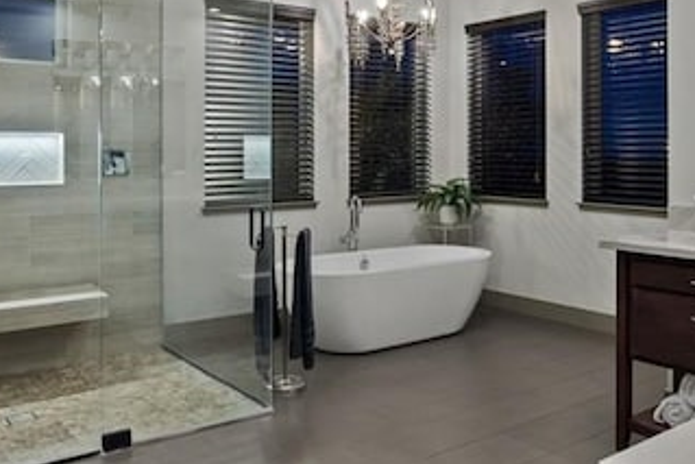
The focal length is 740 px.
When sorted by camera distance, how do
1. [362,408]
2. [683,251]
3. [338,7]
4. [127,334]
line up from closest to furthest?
[683,251]
[362,408]
[127,334]
[338,7]

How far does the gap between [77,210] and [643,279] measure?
3.39 metres

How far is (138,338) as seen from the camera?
464cm

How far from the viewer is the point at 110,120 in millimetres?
4472

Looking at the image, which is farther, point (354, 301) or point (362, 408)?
point (354, 301)

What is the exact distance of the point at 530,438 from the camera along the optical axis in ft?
11.3

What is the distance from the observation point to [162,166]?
171 inches

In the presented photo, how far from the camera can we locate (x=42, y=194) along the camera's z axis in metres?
4.63

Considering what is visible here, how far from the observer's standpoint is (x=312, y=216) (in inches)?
220

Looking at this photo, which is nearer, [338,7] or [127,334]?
[127,334]

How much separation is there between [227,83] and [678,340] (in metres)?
2.65

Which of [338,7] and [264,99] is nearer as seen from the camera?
[264,99]

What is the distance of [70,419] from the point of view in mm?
3949

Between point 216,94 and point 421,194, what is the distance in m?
2.45

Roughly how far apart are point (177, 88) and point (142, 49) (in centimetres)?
33

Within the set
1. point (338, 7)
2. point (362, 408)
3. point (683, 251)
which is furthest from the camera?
point (338, 7)

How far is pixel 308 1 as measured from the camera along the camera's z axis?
5.43 meters

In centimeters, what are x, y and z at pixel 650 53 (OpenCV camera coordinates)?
(205, -121, 477)

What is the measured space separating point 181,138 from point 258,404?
5.02ft

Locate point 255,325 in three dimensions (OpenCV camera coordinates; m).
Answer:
(-0.50, 0.51, 4.20)

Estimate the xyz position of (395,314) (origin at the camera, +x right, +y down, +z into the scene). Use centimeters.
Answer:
(32, 53, 490)

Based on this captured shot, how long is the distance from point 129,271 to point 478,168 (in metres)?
2.94

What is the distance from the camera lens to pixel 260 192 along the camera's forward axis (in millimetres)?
4156
